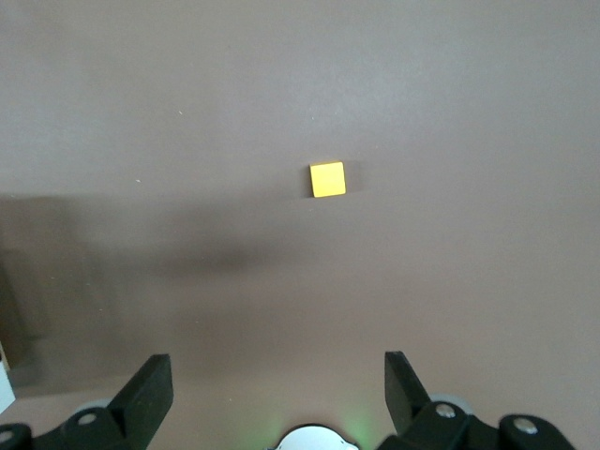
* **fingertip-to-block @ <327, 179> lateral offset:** right: 6 centimeters
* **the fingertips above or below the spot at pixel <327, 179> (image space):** below
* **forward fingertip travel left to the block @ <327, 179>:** 43 centimeters
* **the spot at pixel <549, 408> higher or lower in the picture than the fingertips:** lower
